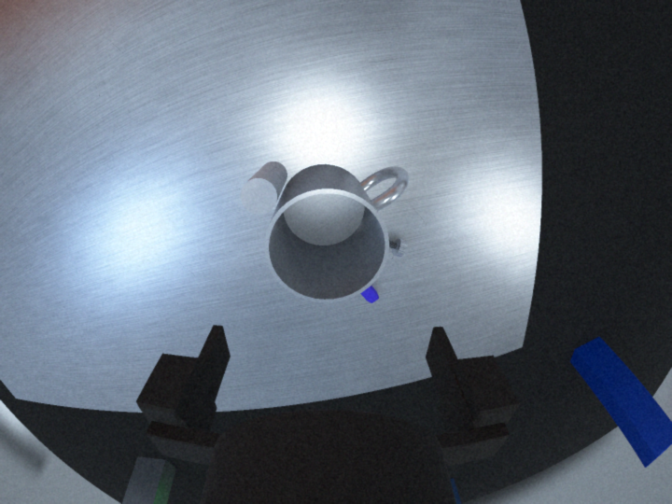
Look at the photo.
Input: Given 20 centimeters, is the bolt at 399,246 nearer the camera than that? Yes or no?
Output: no
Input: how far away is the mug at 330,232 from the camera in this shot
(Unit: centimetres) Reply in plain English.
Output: The mug at 330,232 appears at a camera distance of 30.8 centimeters.
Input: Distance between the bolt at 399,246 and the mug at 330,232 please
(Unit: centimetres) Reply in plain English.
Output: Taking depth into account, the bolt at 399,246 and the mug at 330,232 are 7.1 centimeters apart.
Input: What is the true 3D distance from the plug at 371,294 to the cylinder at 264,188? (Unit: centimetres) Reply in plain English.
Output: Between the plug at 371,294 and the cylinder at 264,188, the distance is 18.1 centimeters.
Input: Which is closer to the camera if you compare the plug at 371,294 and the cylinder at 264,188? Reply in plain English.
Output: Between the plug at 371,294 and the cylinder at 264,188, the lens is nearest to the cylinder.
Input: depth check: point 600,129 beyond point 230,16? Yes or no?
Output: yes
